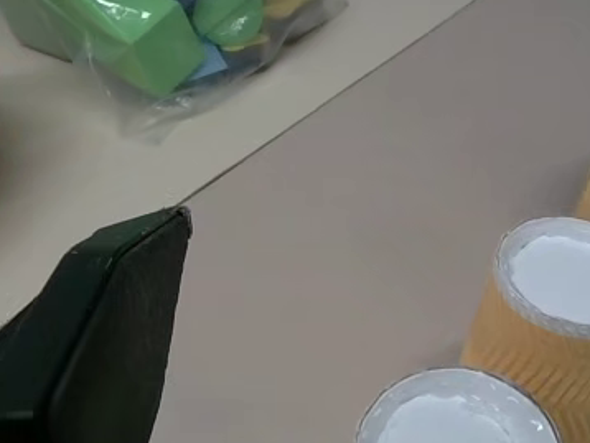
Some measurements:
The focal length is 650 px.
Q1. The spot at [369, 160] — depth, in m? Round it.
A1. Looks like 0.39 meters.

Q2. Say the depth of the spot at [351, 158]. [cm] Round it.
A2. The spot at [351, 158] sits about 39 centimeters away.

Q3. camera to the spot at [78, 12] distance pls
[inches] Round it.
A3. 16 inches, roughly.

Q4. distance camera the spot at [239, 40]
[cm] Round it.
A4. Around 46 centimeters.

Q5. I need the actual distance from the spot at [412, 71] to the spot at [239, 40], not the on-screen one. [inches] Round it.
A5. I'd say 5 inches.

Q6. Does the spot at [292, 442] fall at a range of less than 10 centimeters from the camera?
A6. Nope.

